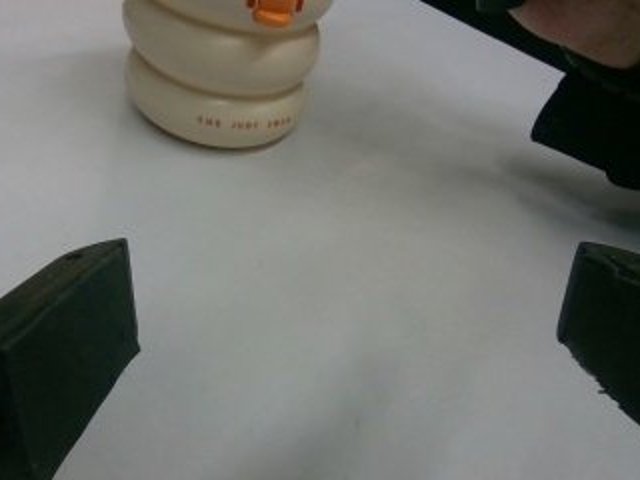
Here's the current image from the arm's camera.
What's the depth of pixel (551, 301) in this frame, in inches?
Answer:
Estimated at 9.1 in.
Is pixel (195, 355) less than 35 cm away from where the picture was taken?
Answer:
Yes
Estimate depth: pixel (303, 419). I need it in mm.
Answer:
Somewhere near 150 mm.
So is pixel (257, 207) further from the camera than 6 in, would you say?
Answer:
Yes
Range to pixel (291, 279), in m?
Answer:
Estimated at 0.192 m.
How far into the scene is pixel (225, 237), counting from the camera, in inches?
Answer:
Approximately 7.8 in.
